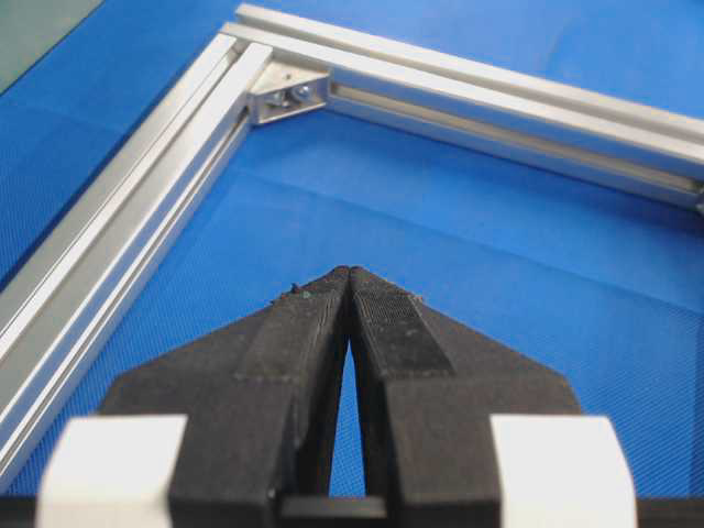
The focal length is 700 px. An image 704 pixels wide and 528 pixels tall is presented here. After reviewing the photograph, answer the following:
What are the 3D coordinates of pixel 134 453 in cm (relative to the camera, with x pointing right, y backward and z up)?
(-1.9, -6.5, -1.8)

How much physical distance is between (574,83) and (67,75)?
258 millimetres

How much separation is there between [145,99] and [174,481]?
0.303 metres

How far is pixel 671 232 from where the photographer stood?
29.8 cm

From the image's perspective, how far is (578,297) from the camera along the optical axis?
0.899 ft

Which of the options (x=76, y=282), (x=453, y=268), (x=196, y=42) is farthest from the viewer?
(x=196, y=42)

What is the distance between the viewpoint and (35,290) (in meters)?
0.232

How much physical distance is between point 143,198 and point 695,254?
226 mm

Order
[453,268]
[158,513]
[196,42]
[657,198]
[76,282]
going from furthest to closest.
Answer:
[196,42] > [657,198] > [453,268] > [76,282] > [158,513]

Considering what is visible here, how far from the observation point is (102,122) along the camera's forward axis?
0.326m

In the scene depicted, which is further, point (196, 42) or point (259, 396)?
point (196, 42)

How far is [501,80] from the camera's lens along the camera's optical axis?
316 millimetres

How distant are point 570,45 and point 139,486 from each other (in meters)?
0.380

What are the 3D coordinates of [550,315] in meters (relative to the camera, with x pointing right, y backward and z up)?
(0.081, -0.269, -0.021)

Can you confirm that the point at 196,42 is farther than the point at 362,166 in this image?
Yes

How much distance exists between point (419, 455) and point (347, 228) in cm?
22.8

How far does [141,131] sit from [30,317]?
96 mm

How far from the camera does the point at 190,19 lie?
1.258 ft

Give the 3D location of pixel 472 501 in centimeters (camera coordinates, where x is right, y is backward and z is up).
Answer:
(1.2, -6.1, -2.1)

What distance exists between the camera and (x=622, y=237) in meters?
0.296

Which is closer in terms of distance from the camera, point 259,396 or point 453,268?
point 259,396

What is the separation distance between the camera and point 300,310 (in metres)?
0.113

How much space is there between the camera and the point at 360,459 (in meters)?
0.228
